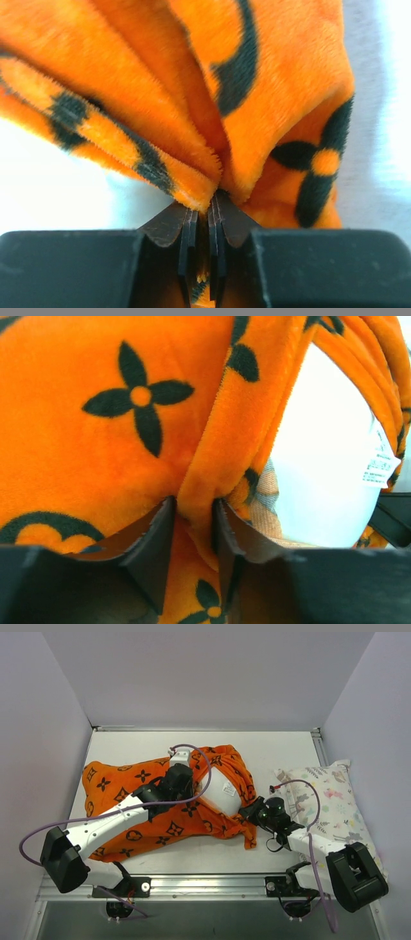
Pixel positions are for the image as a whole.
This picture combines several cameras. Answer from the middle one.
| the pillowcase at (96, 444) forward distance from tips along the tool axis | 0.7 inches |
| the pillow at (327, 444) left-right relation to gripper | right |
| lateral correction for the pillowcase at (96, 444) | left |
